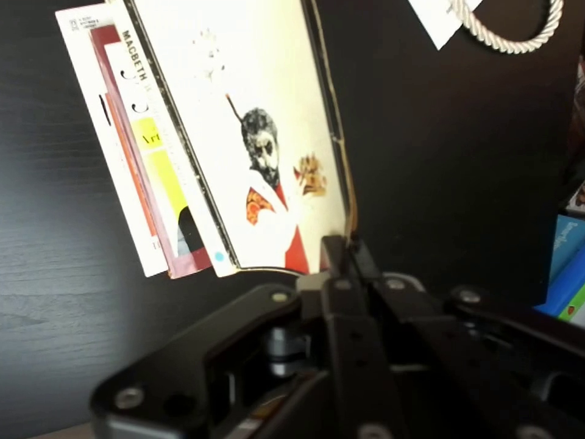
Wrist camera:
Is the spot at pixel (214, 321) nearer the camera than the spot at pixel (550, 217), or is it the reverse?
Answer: the spot at pixel (214, 321)
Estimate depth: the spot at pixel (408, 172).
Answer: 18.0 inches
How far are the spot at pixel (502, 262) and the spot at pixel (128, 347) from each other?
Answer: 17.0 inches
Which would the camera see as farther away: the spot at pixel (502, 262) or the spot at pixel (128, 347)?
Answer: the spot at pixel (502, 262)
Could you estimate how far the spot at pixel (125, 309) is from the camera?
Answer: 13.6 inches
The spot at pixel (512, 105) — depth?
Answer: 19.9 inches
